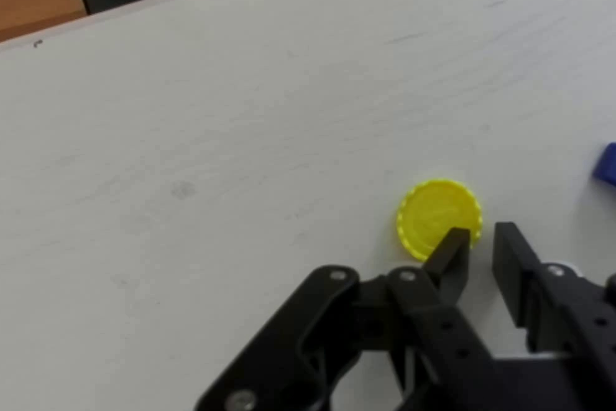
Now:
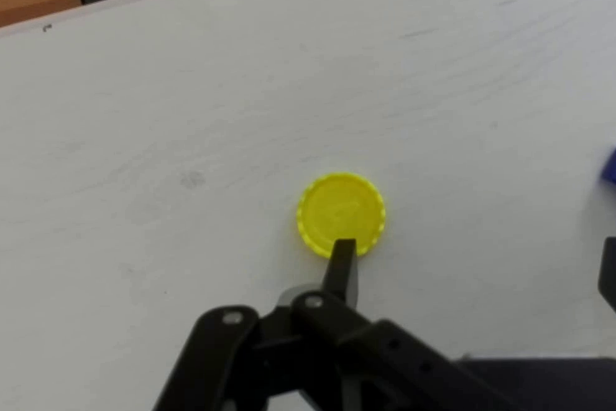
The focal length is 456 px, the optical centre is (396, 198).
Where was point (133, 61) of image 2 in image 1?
[124, 74]
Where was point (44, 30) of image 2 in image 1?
[35, 46]
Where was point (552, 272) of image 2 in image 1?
hidden
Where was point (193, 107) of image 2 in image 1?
[183, 117]
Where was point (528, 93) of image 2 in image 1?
[518, 94]
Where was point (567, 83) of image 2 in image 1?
[558, 83]
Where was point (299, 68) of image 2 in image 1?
[287, 75]
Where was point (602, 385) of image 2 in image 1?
on the gripper
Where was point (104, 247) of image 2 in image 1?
[99, 258]
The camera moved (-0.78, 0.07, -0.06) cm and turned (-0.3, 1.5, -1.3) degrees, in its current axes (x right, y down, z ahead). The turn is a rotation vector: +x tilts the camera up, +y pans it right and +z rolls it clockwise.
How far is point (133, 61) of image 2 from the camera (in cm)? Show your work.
Same point in image 1: (124, 74)
Lens distortion: small
Without the rotation = (124, 74) rotated by (0.3, -1.5, 1.3) degrees = (110, 63)
Shift in x = 110 − 133 = -23 px
Pixels from centre = 110 − 396 = -286 px
Depth = (focal length × move right − pixels from centre × move ahead) ÷ shift = (456 × (-0.78) − (-286) × (-0.06)) ÷ (-23) = (-355.68 − 17.16) ÷ (-23) = -372.84 ÷ (-23) = 16.2 cm
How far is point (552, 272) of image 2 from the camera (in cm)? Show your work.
Same point in image 1: hidden, so can't triangulate
Depth by eye ≈ 17.7 cm
